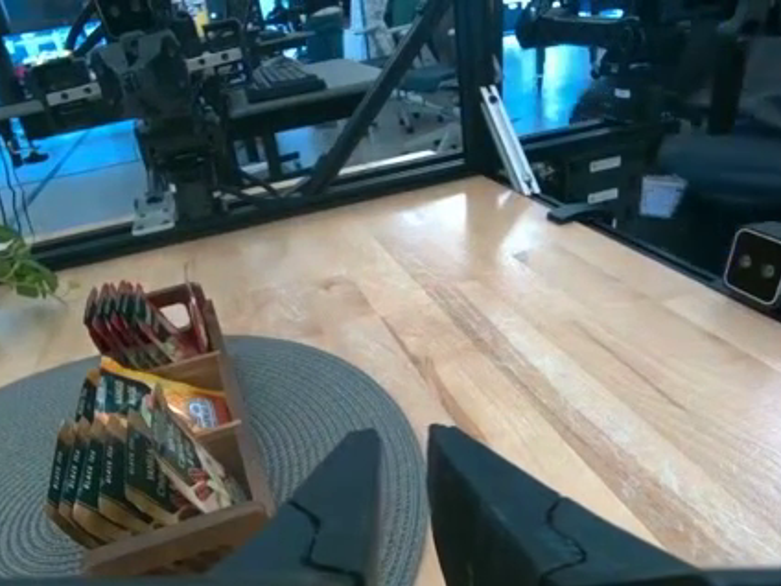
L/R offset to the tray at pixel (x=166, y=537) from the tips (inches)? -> Probably 3.1 inches to the left.
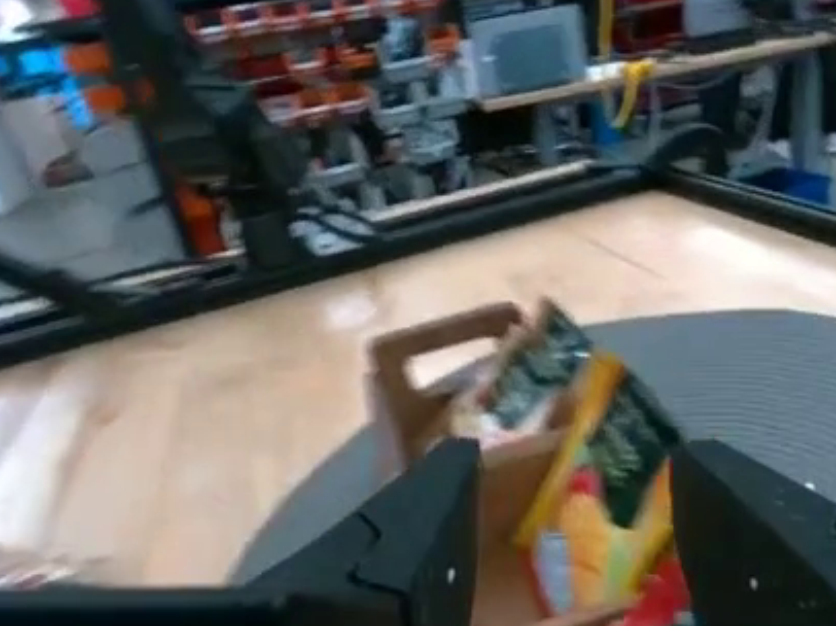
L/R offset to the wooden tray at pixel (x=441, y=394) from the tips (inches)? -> Probably 1.6 inches to the left.
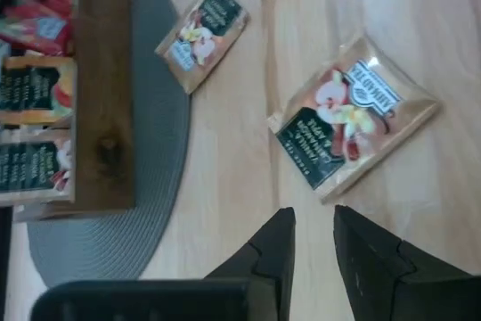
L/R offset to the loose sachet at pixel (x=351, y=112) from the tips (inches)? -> Probably 1.0 inches to the right.
